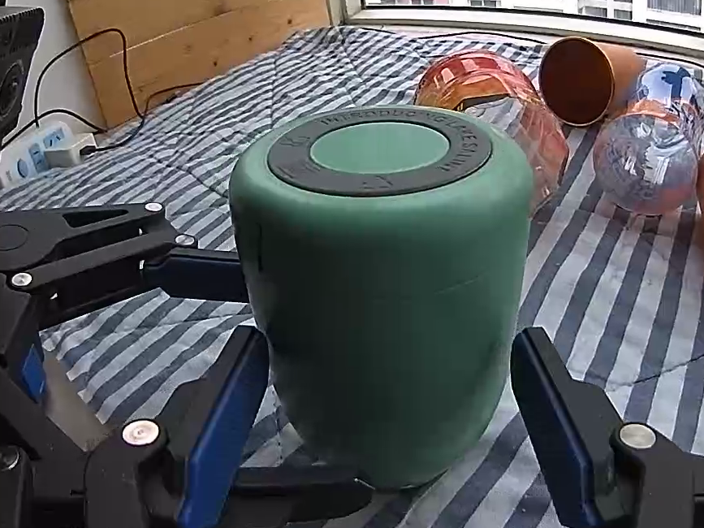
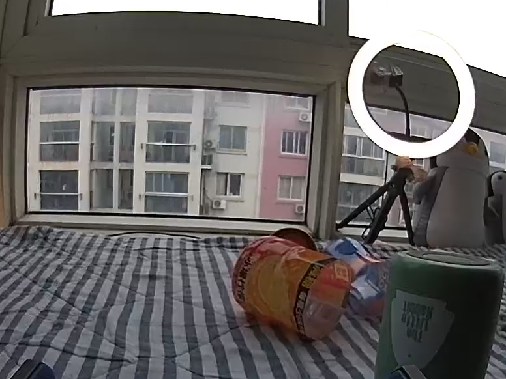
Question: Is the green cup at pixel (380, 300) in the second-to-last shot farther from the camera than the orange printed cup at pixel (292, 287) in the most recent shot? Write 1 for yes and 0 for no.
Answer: 0

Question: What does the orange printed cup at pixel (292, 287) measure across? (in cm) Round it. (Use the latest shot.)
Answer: 8 cm

